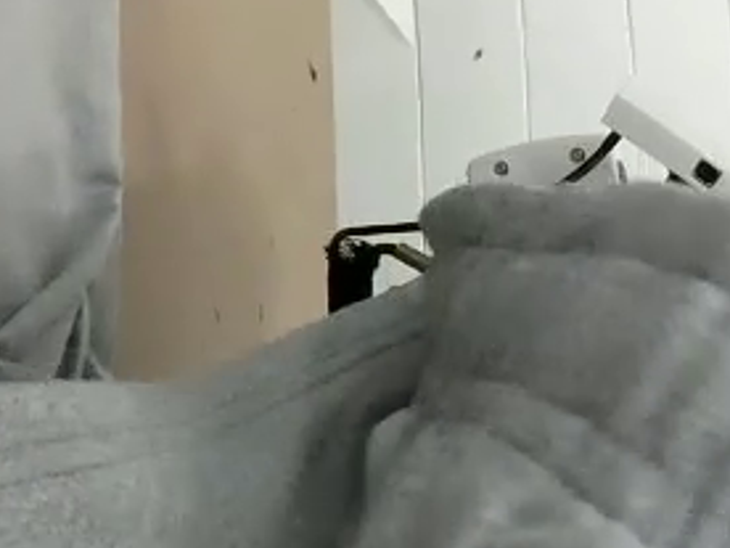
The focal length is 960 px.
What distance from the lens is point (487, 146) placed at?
1.629 meters

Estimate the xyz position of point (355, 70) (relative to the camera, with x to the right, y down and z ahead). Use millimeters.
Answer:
(-10, -350, 1625)

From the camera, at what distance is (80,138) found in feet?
1.115

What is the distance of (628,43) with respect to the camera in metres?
1.595

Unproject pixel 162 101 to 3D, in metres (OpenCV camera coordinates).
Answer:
(-0.089, -0.079, 0.421)

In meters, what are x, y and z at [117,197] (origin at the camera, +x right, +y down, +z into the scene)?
(-0.095, -0.031, 0.362)

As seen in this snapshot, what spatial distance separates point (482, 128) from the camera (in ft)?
5.331

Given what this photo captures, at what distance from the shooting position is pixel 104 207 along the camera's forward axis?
13.87 inches

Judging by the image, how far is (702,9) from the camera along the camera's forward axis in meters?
1.575

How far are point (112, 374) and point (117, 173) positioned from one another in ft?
0.259

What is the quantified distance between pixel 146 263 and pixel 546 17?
4.409 feet

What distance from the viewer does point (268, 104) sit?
1.922 feet

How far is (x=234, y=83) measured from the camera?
520 mm

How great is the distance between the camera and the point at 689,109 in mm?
1602
